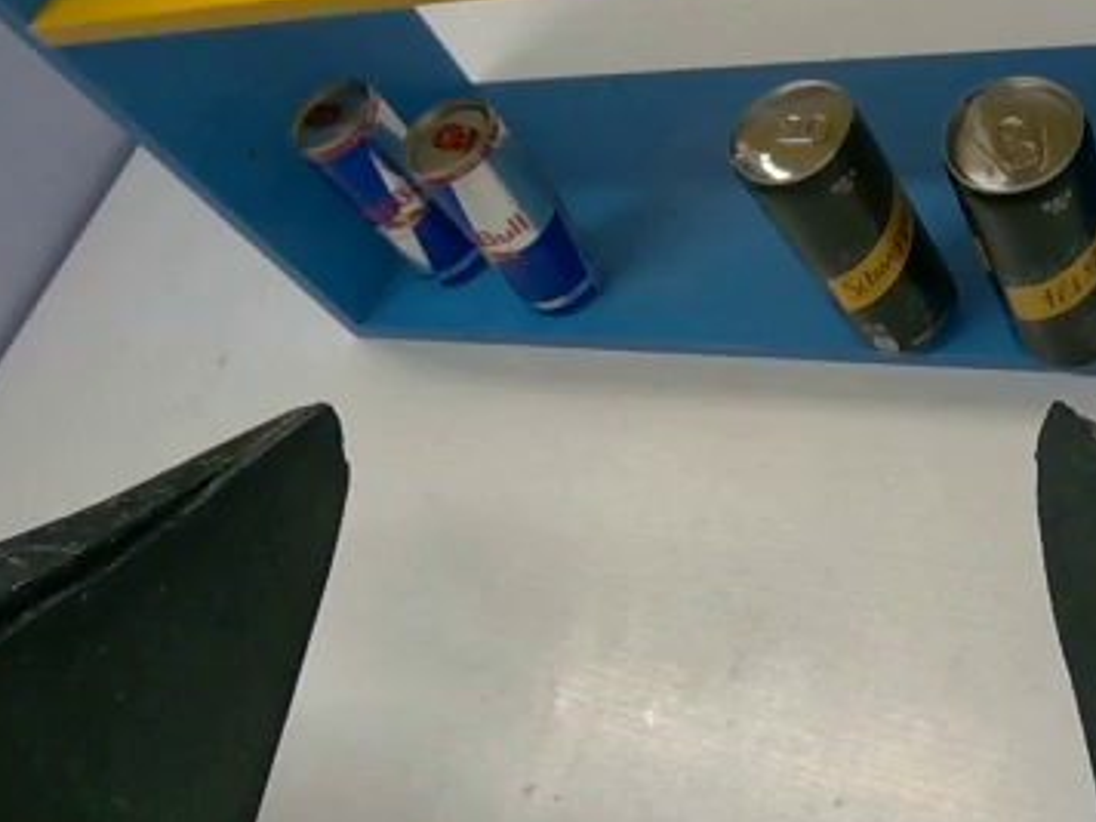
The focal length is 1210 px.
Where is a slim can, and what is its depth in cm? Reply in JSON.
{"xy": [466, 158], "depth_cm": 58.8}
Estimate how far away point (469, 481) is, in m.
0.661
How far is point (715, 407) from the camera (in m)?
0.630
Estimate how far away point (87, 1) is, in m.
0.539
